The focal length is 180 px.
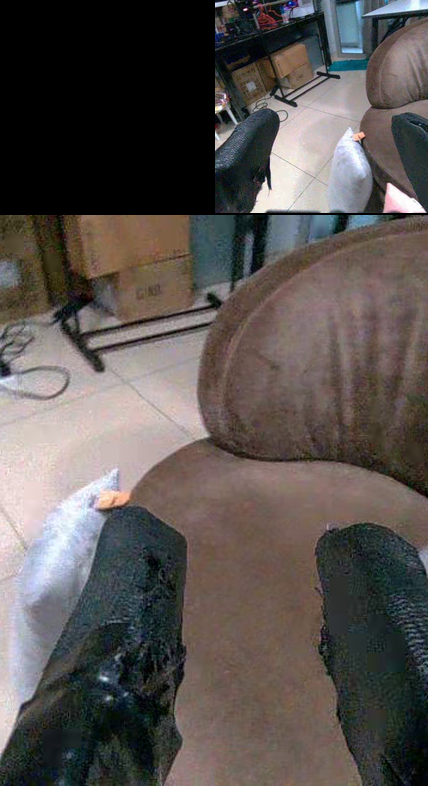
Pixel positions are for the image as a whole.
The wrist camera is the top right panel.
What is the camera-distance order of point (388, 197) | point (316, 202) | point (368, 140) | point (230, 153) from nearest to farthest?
point (230, 153) → point (388, 197) → point (368, 140) → point (316, 202)

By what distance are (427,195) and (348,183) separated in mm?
628

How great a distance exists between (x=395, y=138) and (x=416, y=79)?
81.4 centimetres

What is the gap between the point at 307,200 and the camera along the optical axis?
0.942 metres

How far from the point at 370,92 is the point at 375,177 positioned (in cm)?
36.1

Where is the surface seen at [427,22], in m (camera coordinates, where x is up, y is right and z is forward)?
(0.371, 0.469, 0.793)

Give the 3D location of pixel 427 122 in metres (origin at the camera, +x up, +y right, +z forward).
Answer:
(-0.007, 0.048, 0.081)

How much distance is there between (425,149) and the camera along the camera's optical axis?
0.072 m

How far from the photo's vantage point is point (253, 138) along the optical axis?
70 millimetres

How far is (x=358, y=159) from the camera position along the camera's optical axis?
642 mm

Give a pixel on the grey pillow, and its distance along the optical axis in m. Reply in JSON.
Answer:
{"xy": [350, 175], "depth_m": 0.628}

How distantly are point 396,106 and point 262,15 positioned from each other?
1.261m

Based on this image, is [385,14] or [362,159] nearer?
[362,159]

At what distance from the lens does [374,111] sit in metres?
0.849

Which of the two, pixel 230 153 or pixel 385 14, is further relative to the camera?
pixel 385 14

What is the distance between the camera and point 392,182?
595 millimetres

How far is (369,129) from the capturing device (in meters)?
0.749

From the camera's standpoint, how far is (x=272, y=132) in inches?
3.85
